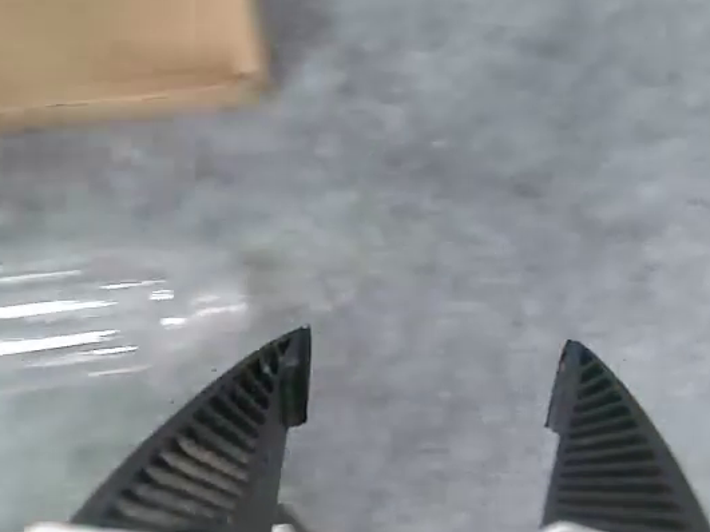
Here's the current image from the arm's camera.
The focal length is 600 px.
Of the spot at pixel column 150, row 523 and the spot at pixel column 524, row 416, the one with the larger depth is the spot at pixel column 524, row 416.
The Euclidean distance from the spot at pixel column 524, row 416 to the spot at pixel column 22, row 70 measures 22.8cm.
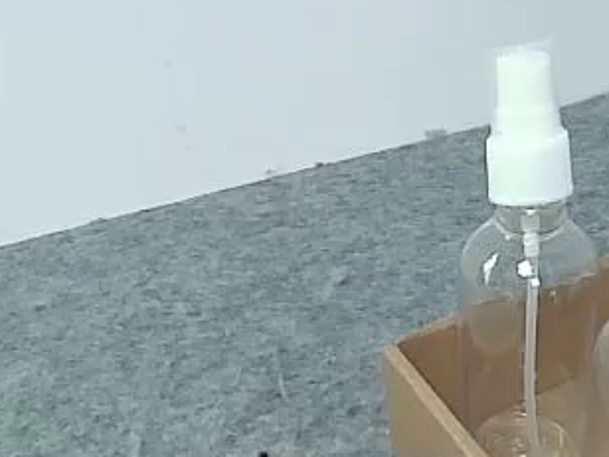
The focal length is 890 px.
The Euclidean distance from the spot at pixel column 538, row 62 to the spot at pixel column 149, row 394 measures 18.4cm.
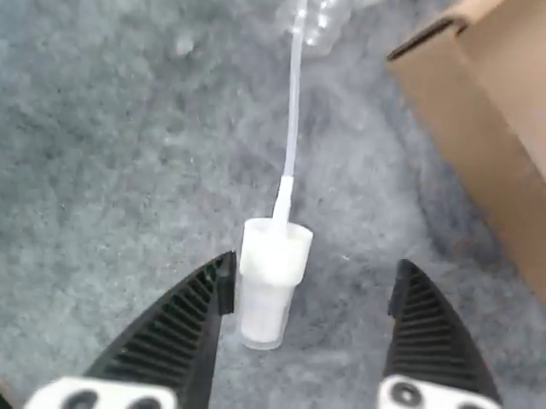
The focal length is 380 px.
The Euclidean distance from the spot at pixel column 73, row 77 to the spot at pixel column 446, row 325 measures 14.4cm.
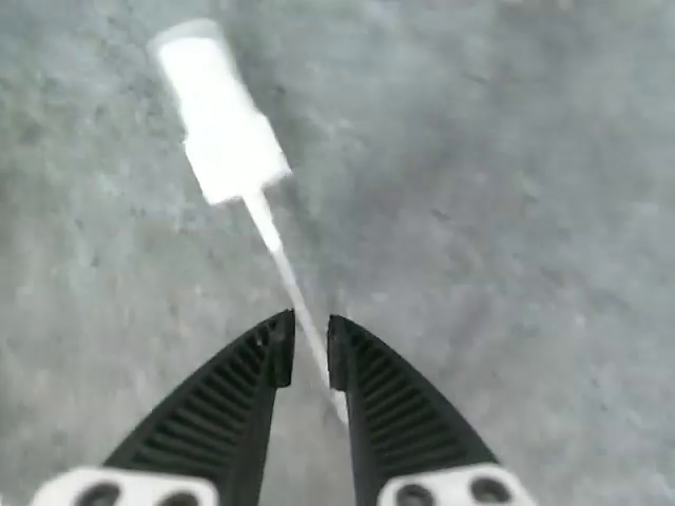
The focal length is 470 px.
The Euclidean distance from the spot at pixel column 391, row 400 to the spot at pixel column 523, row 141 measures 8.9cm.
